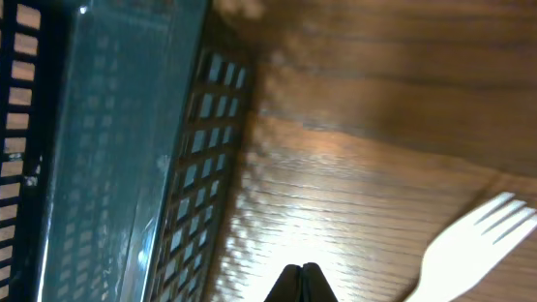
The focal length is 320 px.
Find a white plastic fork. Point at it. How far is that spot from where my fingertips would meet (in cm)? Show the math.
Where the fingertips would meet: pixel (299, 288), depth ~ 9.5 cm
White plastic fork: pixel (480, 238), depth ~ 14.5 cm
Ahead = object depth - fingertip depth = 14.5 - 9.5 = 5.0 cm
Right of the fingertips ~ 8.4 cm
Down from the fingertips ~ -0.4 cm
Total distance = sqrt(ahead**2 + right**2 + down**2) = sqrt(5.0**2 + 8.4**2 + (-0.4)**2) = 9.8 cm
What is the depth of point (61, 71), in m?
0.166
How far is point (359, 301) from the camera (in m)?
0.161
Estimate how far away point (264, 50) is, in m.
0.150
